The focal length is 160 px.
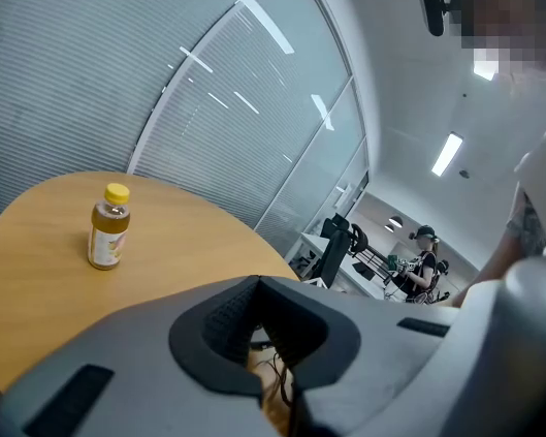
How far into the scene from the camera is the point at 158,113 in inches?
19.54

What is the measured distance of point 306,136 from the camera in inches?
47.77

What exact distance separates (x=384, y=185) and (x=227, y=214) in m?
4.07

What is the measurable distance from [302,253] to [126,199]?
2.71 meters

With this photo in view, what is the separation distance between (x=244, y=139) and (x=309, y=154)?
73.0 centimetres

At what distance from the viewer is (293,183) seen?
4.881 feet

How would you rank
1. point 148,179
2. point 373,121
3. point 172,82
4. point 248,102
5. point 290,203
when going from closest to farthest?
1. point 172,82
2. point 148,179
3. point 248,102
4. point 290,203
5. point 373,121

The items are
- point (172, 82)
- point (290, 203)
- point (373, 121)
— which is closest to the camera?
point (172, 82)

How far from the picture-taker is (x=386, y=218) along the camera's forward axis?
3.77 m

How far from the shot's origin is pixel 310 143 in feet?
4.22

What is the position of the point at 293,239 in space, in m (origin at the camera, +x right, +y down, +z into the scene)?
(0.303, 0.304, 2.288)

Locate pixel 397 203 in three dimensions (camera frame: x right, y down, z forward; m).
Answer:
(3.059, -0.312, 3.296)

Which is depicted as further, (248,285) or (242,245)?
(242,245)

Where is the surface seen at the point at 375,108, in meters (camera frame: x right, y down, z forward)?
(1.477, -1.488, 1.686)

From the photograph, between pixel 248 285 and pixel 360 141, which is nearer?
pixel 248 285

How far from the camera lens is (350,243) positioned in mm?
989

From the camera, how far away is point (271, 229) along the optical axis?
1.73 meters

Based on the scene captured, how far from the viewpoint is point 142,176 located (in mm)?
617

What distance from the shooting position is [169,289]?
29.5cm

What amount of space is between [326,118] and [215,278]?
4.981ft

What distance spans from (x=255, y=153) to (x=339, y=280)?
1246mm

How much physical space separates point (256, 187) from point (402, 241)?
448.6 cm
